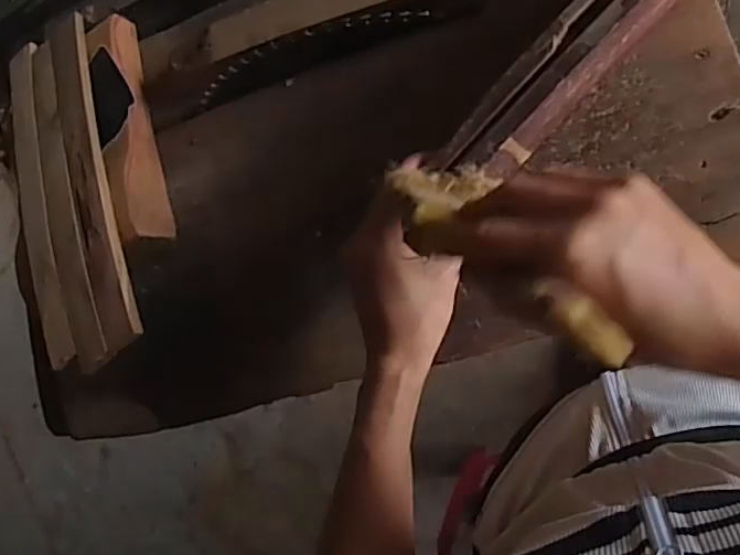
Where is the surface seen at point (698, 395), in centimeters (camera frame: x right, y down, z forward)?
(19.2, 7.4, 36.7)

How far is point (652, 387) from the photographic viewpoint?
393mm

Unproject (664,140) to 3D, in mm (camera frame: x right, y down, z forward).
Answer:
(206, -98, 440)

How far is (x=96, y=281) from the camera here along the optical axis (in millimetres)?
517

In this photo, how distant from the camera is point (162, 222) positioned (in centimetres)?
56.6

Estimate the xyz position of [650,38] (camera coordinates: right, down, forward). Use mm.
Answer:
(200, -178, 447)

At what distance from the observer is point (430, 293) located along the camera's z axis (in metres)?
0.425

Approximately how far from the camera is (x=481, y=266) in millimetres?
295

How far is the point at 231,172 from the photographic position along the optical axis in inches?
22.35

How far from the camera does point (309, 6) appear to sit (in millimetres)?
496

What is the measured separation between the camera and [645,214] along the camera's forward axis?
0.262 m

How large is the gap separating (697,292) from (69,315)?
0.475 meters

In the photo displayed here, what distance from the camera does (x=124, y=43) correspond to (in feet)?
1.915
